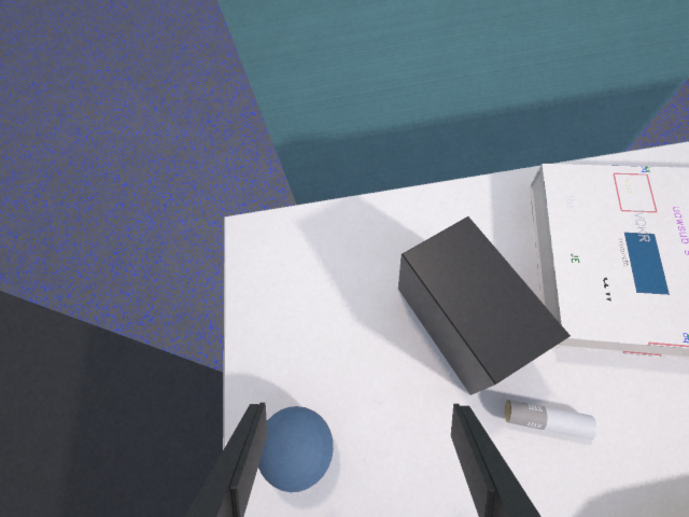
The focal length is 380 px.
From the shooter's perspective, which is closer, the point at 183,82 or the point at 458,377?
the point at 458,377

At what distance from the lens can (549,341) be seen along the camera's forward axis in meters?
0.205

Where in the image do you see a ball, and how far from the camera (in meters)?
(296, 449), 0.212 meters

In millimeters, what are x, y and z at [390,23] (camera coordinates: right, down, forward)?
(63, -324, 525)

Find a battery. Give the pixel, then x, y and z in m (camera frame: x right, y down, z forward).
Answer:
[550,419], at (0.127, 0.099, 0.234)

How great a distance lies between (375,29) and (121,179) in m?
1.249

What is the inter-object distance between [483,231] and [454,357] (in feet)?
0.373

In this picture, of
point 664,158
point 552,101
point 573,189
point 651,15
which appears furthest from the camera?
point 552,101

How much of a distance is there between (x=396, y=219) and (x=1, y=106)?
212.9cm

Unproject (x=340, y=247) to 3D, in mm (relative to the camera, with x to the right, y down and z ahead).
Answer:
(-3, -9, 313)

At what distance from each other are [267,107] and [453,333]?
1.760 ft

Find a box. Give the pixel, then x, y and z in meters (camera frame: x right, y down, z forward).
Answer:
[476,306], at (0.075, 0.027, 0.216)

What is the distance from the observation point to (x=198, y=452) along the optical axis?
0.828 meters

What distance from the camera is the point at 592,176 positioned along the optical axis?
0.935 ft

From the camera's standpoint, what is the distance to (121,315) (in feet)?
3.914

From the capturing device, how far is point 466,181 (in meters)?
0.327

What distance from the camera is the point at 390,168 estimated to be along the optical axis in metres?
0.816

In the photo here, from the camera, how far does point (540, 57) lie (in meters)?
0.608

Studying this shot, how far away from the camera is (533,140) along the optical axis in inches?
31.21

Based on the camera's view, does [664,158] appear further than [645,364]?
Yes
